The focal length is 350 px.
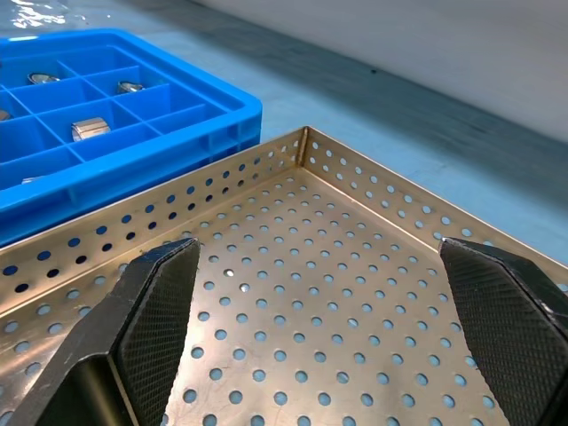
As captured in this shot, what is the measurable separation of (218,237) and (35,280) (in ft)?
0.341

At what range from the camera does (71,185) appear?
0.573ft

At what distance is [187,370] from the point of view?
0.168m

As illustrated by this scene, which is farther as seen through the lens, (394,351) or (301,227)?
(301,227)

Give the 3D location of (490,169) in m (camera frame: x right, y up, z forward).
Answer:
(0.206, 0.044, 0.337)

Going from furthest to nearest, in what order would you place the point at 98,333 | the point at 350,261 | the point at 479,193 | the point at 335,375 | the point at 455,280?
the point at 479,193
the point at 350,261
the point at 335,375
the point at 455,280
the point at 98,333

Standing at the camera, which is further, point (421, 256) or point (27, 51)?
point (27, 51)

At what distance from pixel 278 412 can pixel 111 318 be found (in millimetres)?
125

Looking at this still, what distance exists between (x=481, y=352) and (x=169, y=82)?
1.026ft

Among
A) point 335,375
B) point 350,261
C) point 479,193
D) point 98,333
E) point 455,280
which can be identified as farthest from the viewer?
point 479,193

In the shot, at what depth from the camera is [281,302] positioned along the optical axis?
0.204 m

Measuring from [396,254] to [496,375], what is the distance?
17.4cm

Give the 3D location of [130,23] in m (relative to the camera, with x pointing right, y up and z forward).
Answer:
(-0.245, 0.320, 0.579)

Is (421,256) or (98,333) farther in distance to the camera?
(421,256)

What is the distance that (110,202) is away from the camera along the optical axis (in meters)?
0.200

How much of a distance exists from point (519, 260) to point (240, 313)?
0.483ft

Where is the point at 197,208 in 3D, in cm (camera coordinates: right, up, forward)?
(-5.6, 0.5, 24.3)

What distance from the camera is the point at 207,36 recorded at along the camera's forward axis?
55.7 centimetres

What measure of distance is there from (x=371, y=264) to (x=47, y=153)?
0.716 feet

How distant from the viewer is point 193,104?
0.992ft

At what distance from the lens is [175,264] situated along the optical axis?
81 mm

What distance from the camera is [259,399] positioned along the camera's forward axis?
0.534 feet

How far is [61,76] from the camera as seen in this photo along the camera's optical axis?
330mm
